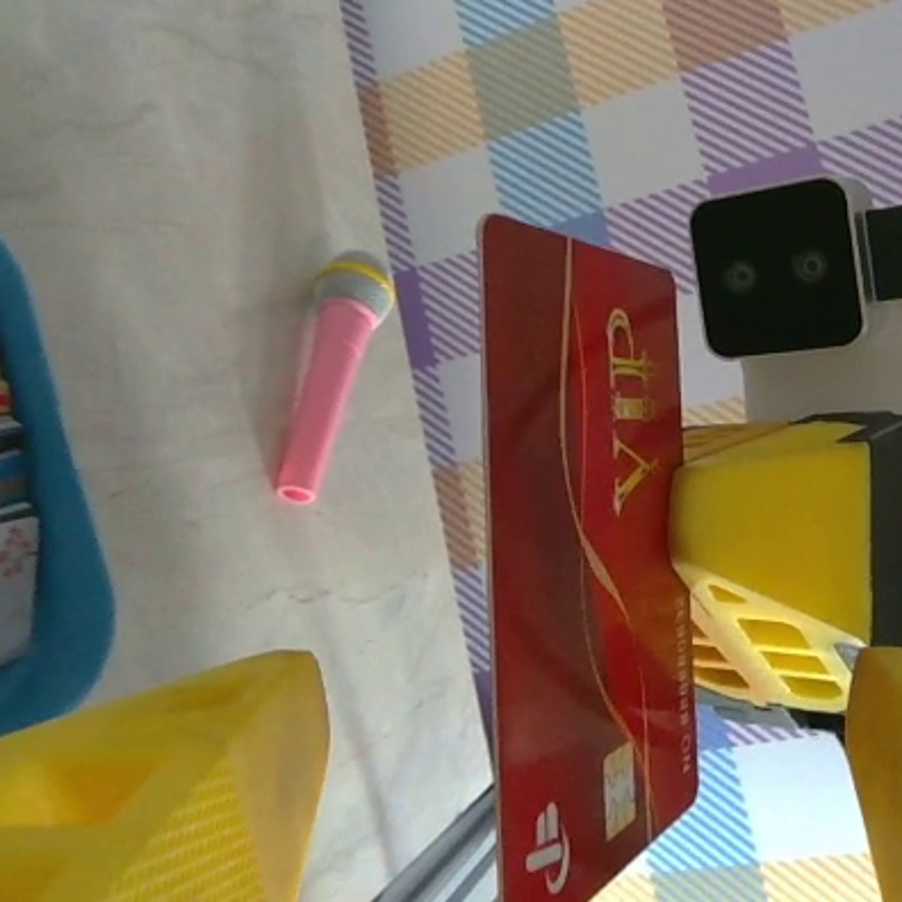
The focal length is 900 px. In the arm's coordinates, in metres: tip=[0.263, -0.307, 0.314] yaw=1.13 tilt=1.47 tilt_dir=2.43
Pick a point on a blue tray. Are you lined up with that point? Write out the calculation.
Blue tray: pixel (35, 686)
Going straight down, the gripper lands: left of the image
Error right in the image ≈ 0.130 m
Error up in the image ≈ 0.114 m
Image right, in the arm's axes = (cos(yaw), sin(yaw)) = (cos(1.13), sin(1.13)) = (0.427, 0.904)
Image up, in the arm's axes = (-sin(yaw), cos(yaw)) = (-0.904, 0.427)
Move = error right × image right + error up × image up = 0.130 × (0.427, 0.904) + 0.114 × (-0.904, 0.427) = (-0.048, 0.166) m
Goal = tip + move = (0.263, -0.307) + (-0.048, 0.166) = (0.215, -0.141) m
Distance to move = √((-0.048)² + 0.166²) = 0.173 m
Lined up (within 0.02 m)? 0.173 ≥ 0.02, so no
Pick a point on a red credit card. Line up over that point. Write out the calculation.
Red credit card: pixel (581, 379)
Going straight down, the gripper lands: left of the image
Error right in the image ≈ -0.001 m
Error up in the image ≈ 0.046 m
Image right, in the arm's axes = (cos(yaw), sin(yaw)) = (cos(1.13), sin(1.13)) = (0.427, 0.904)
Image up, in the arm's axes = (-sin(yaw), cos(yaw)) = (-0.904, 0.427)
Move = error right × image right + error up × image up = -0.001 × (0.427, 0.904) + 0.046 × (-0.904, 0.427) = (-0.042, 0.019) m
Goal = tip + move = (0.263, -0.307) + (-0.042, 0.019) = (0.221, -0.288) m
Distance to move = √((-0.042)² + 0.019²) = 0.046 m
Lined up before moving (within 0.02 m)? 0.046 ≥ 0.02, so no
